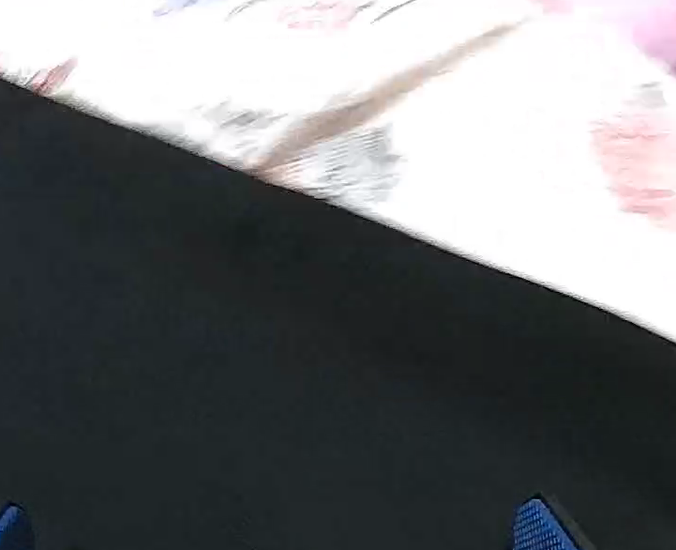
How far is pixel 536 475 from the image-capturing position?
0.506ft

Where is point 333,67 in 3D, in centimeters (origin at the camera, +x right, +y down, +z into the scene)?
(-0.1, -10.5, 28.1)

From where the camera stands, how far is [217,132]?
0.245 meters

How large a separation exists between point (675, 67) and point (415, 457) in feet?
2.880

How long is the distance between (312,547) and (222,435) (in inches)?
1.55

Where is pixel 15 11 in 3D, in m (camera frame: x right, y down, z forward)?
(-0.208, -0.186, 0.320)

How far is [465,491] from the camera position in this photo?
150 millimetres

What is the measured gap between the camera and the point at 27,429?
0.144 meters

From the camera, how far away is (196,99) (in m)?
0.258

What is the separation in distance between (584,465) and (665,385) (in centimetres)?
4.6

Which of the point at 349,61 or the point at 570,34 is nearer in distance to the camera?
the point at 349,61

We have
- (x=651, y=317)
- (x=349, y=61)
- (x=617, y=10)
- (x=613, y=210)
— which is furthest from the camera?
(x=617, y=10)

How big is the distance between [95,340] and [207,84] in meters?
0.151

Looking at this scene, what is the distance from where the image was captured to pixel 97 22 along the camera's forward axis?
1.022 ft

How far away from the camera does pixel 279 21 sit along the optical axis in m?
0.310

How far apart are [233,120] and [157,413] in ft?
0.474

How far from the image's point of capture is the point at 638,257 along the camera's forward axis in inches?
8.90

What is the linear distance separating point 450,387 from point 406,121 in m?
0.135

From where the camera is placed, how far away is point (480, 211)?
9.00 inches

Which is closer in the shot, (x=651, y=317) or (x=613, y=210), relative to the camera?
(x=651, y=317)

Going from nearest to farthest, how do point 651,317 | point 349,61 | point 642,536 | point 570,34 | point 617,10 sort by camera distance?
point 642,536
point 651,317
point 349,61
point 570,34
point 617,10

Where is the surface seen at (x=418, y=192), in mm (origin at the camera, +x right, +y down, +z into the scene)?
(32, -33, 231)

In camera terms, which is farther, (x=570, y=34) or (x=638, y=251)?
(x=570, y=34)
